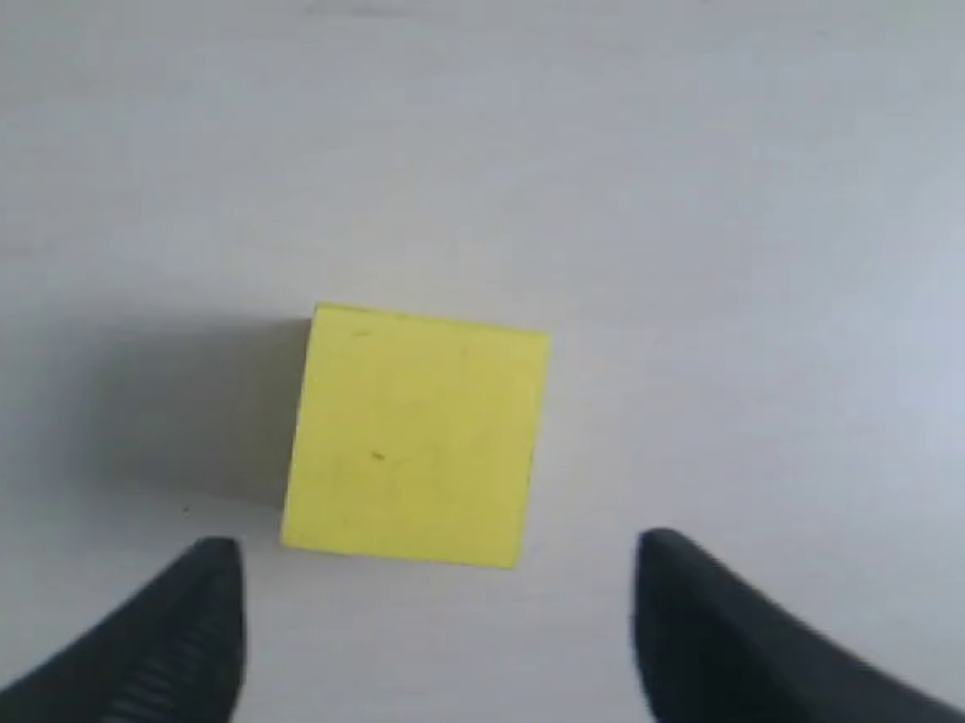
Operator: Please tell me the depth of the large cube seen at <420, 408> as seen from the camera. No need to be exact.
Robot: About 21 centimetres.
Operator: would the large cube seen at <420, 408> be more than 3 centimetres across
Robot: Yes.
